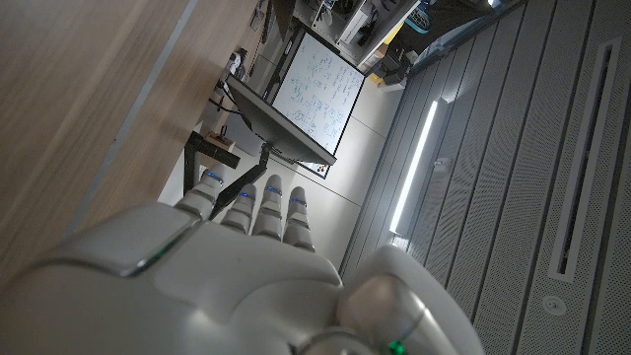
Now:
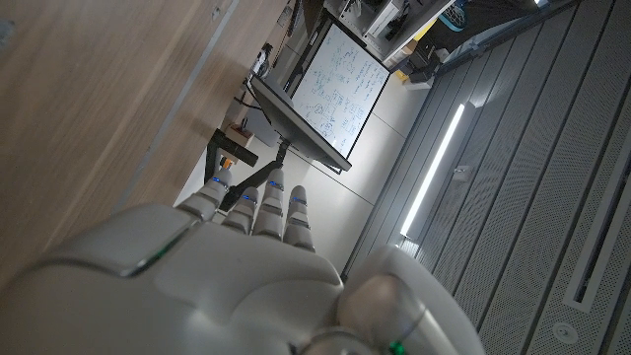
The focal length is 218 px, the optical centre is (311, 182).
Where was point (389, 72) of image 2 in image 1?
[364, 76]
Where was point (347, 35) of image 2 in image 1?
[321, 42]
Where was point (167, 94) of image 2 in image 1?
[131, 77]
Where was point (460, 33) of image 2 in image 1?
[426, 34]
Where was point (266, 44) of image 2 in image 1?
[240, 48]
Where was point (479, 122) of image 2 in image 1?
[452, 116]
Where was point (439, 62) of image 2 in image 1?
[409, 64]
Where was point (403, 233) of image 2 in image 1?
[392, 229]
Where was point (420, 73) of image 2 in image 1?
[393, 75]
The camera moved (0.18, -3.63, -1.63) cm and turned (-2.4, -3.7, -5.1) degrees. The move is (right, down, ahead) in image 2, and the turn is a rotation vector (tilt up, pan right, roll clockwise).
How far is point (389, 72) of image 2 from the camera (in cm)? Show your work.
Same point in image 1: (364, 76)
Lens distortion: small, but non-square pixels can throw off triangulation
Depth: about 234.7 cm
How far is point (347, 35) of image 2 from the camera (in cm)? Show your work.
Same point in image 1: (321, 42)
Lens distortion: small, but non-square pixels can throw off triangulation
Depth: about 220.1 cm
